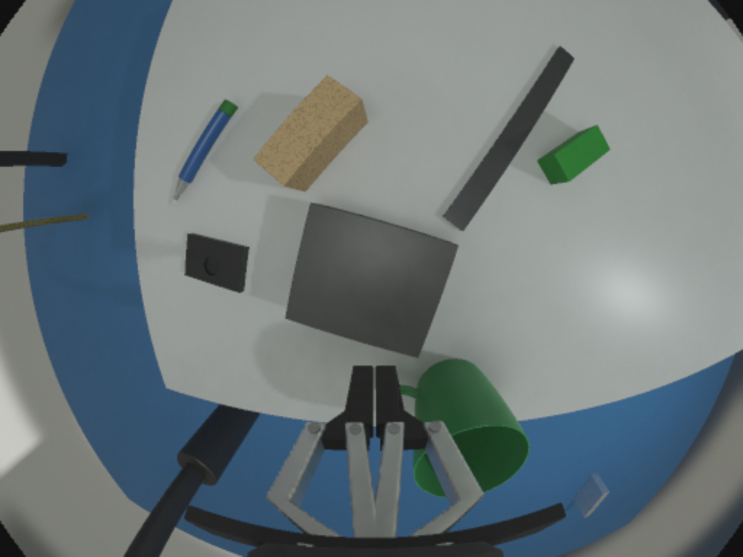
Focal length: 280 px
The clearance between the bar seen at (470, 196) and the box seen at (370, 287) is 14 millimeters.
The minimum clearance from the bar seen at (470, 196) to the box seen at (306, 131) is 107 millimeters.
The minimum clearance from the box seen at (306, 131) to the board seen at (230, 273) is 80 millimeters.
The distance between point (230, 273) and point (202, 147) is 138 millimeters.
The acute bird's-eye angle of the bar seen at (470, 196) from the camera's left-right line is 55 degrees.
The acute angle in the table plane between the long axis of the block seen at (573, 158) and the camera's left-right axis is 36 degrees.
